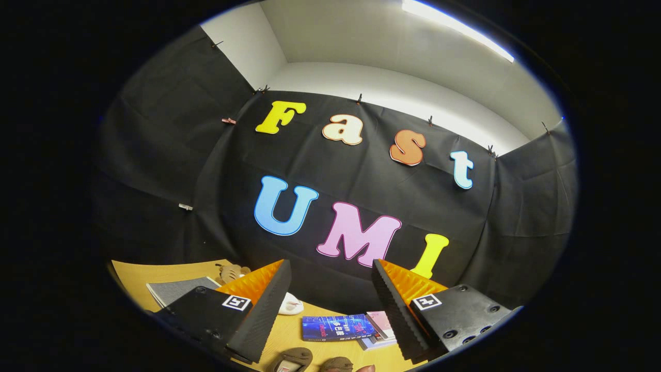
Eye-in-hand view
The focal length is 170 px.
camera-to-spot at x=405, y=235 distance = 78 cm
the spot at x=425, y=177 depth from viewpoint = 83 cm
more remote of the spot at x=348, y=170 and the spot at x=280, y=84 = the spot at x=280, y=84
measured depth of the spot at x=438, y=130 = 89 cm
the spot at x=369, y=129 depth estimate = 93 cm
